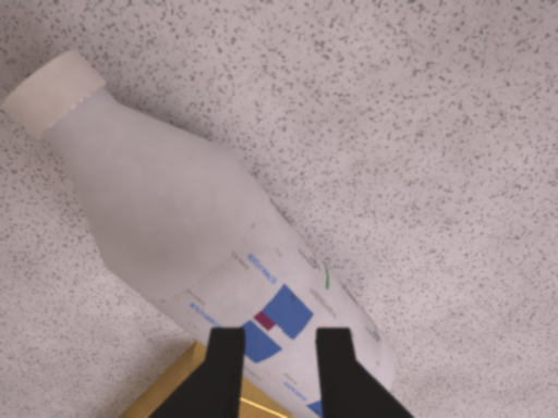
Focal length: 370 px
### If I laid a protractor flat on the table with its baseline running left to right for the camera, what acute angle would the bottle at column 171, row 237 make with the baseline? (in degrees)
55°

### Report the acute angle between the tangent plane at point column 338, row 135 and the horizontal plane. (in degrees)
0°

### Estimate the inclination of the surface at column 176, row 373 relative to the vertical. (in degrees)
0°

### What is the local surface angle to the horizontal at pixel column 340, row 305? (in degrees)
76°

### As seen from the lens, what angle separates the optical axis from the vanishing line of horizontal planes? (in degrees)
56°

